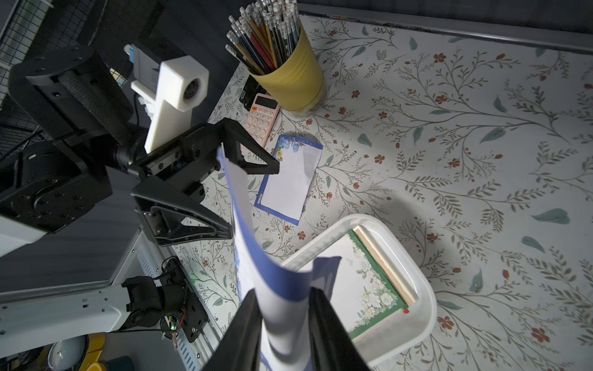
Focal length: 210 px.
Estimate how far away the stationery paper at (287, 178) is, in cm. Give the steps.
Actual size: about 16.8 cm
Endpoints: (275, 215), (301, 137)
Apparent size = sqrt((301 - 275)^2 + (215 - 137)^2) = 82 px
Distance = focal length * actual size / apparent size = 210 * 16.8 / 82 = 43.0 cm
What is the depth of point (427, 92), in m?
0.364
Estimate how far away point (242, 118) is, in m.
0.574
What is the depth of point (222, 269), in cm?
49.6
